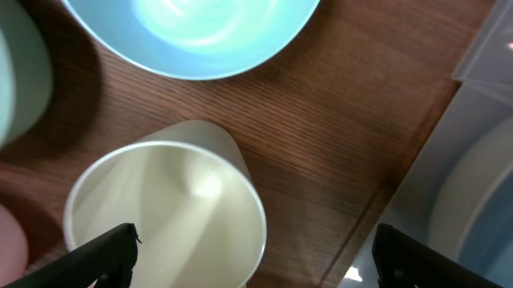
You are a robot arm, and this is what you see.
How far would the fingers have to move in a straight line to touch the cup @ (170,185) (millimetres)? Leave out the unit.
102
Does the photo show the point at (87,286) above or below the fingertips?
below
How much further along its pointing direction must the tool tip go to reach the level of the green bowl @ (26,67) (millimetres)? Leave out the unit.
62
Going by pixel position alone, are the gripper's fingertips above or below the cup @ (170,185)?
below
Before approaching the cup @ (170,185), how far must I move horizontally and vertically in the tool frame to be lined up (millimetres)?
left 59, then down 31
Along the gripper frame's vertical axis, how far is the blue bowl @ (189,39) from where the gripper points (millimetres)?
up 60
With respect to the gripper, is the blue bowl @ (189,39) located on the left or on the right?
left
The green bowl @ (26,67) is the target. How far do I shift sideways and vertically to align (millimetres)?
left 116, then up 50
